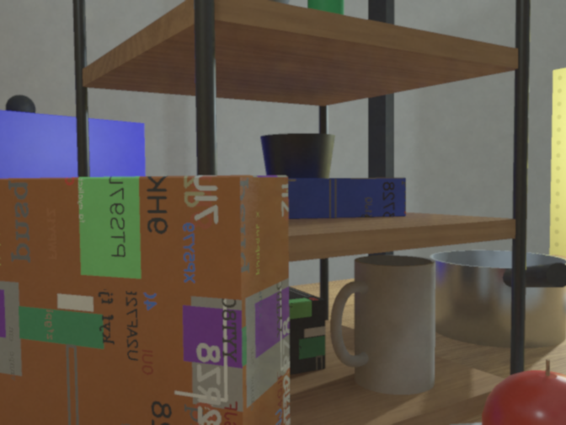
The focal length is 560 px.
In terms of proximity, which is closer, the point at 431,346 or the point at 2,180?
the point at 2,180

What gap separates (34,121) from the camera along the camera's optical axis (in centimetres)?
114.1

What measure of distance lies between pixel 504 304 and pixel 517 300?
17.8cm

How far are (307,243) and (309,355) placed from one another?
0.202 metres

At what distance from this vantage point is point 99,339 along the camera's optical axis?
0.239 meters

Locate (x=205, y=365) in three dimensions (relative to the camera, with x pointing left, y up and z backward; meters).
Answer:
(0.031, -0.060, -0.221)

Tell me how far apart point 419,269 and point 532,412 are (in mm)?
158

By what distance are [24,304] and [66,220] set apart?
47mm

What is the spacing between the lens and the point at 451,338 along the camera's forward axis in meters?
0.708

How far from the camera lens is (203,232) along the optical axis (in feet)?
0.715

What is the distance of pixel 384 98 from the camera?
168.2 cm

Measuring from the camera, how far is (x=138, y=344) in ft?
0.761

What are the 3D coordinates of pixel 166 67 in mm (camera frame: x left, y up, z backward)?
(96, 120, -464)

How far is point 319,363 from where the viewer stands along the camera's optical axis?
54.4cm

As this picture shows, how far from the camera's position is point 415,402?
1.525 feet

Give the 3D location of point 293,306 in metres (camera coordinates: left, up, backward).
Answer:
(-0.010, -0.088, -0.528)

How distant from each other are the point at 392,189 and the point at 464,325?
25.2 centimetres

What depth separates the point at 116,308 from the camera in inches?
9.25

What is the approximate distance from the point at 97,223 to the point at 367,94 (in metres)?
0.454
